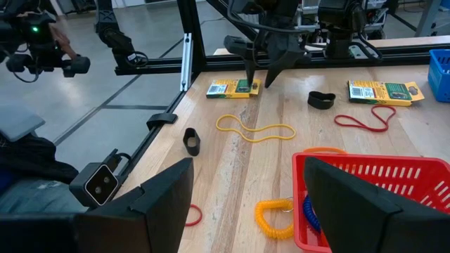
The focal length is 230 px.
Q1. Which is nearer to the fingertips of the gripper, the red basket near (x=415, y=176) or the white label near (x=216, y=88)?
1) the white label
2) the red basket
A1. 2

